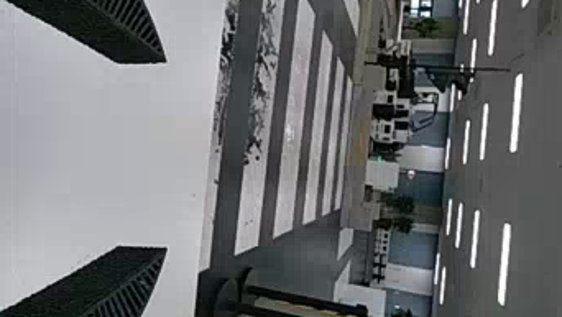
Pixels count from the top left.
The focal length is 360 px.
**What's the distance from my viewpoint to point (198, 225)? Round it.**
0.6 metres.

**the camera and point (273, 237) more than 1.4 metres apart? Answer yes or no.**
Yes.

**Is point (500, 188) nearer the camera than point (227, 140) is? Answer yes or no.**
No.

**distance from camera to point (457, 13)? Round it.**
13.0 metres.

